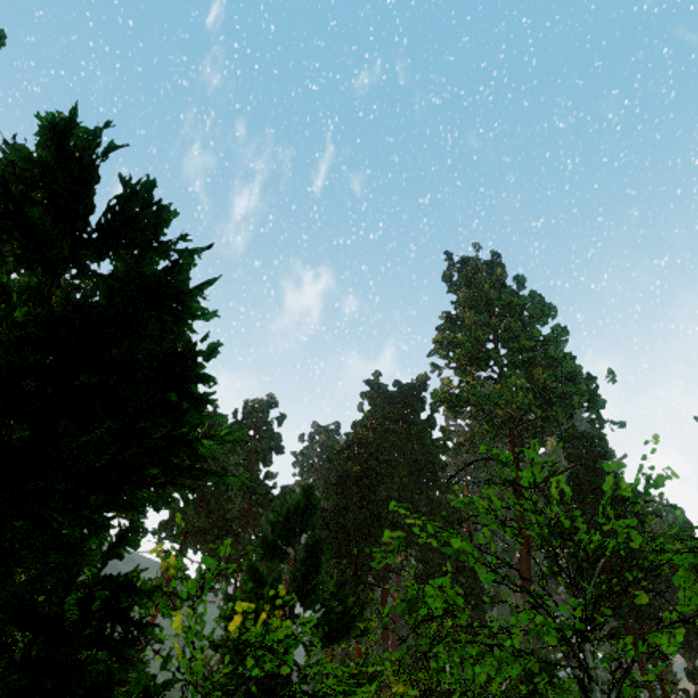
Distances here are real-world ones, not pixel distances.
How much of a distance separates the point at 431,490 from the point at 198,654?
167 ft

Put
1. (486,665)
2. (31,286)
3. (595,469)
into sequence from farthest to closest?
(595,469)
(486,665)
(31,286)

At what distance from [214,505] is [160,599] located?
1820 inches

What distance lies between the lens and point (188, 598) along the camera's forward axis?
945 cm

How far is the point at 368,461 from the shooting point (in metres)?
47.3

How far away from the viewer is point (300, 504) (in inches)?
900

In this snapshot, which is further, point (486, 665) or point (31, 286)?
point (486, 665)

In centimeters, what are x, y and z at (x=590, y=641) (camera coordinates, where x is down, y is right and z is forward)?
(849, 708, 1514)

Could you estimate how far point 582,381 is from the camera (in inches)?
1856

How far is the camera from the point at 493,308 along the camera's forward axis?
60455 millimetres

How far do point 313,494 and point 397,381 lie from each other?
1627 inches

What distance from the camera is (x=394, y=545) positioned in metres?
17.9

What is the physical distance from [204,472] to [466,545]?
13.7 metres

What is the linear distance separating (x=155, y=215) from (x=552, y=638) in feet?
53.0

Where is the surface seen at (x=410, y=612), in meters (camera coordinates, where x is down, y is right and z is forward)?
(8.19, 1.97, 16.39)

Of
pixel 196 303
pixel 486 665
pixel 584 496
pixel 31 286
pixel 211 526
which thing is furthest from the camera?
pixel 584 496

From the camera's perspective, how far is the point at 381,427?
58.4 metres

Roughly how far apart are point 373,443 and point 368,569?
10652 mm

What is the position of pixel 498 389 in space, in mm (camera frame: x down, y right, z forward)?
(3956, 14816, 50041)

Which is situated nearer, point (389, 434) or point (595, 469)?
point (595, 469)

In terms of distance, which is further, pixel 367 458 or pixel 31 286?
pixel 367 458

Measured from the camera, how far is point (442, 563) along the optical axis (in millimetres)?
56284

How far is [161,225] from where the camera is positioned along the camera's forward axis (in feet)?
16.8
